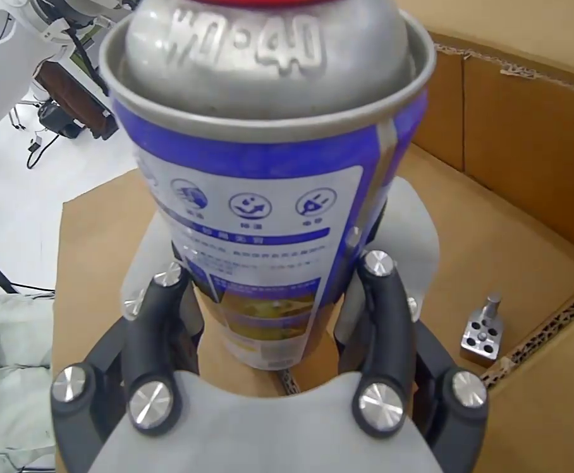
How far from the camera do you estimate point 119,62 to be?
0.177 feet

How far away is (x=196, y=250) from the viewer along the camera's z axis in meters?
0.08

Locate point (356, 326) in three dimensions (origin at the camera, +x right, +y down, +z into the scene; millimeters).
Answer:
(20, 26, 92)

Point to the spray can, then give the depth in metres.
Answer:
[264, 183], 0.052 metres

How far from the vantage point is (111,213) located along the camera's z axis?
0.27 m

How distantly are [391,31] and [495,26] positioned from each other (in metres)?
0.20

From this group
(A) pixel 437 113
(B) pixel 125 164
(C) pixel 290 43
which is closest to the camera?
(C) pixel 290 43

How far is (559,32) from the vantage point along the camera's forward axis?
0.498 ft

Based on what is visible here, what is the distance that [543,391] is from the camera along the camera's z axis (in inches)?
4.58

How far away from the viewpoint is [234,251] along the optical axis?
0.227 ft

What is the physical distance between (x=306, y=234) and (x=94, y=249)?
24.3 centimetres

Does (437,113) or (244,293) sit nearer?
(244,293)

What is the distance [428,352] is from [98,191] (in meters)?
0.32

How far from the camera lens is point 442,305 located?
0.23 meters

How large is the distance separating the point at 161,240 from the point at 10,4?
1.172 ft

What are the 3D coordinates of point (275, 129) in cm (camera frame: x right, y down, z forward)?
(-0.2, -1.6, 4.5)

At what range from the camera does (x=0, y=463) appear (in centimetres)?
55.0

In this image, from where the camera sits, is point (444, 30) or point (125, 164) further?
point (125, 164)
